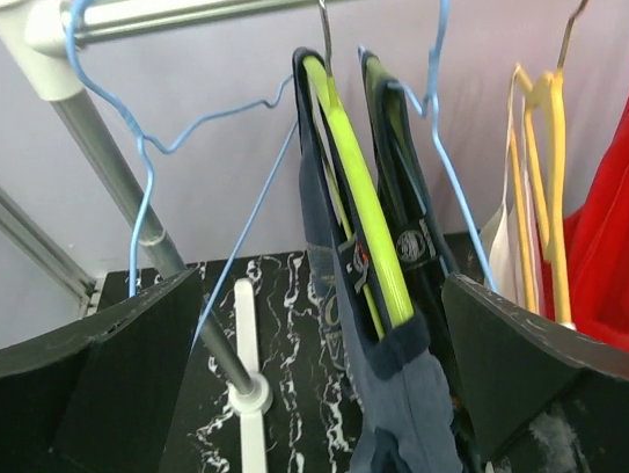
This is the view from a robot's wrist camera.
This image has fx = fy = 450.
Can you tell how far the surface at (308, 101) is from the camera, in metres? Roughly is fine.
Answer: 0.38 metres
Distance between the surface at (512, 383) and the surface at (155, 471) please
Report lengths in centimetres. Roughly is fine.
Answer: 9 centimetres
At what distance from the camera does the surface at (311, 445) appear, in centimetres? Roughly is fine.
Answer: 59 centimetres
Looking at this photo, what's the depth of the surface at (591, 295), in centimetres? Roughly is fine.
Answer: 45 centimetres
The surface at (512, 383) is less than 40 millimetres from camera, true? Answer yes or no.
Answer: No
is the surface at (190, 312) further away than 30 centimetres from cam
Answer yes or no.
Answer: No
